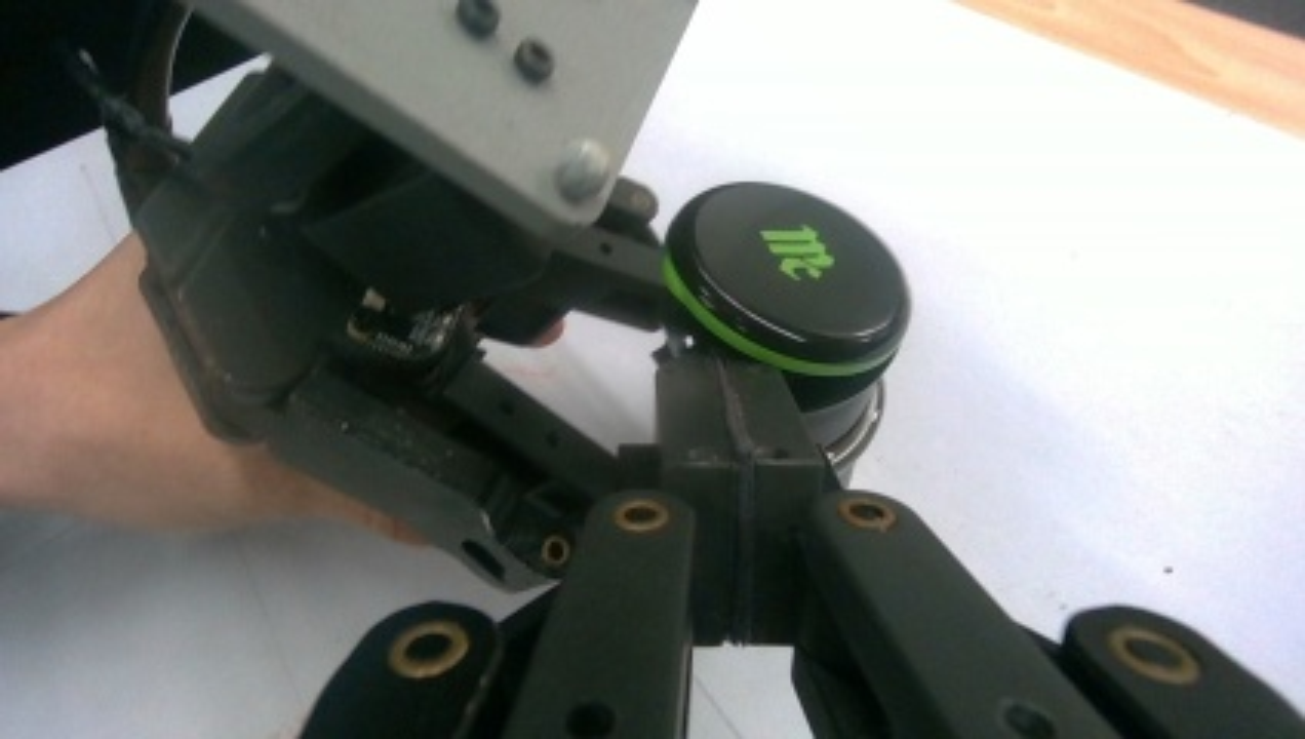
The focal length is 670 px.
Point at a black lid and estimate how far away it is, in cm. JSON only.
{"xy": [817, 312], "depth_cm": 12.5}
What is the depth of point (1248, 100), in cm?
29.4
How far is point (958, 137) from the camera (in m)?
0.274
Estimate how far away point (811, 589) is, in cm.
8.8
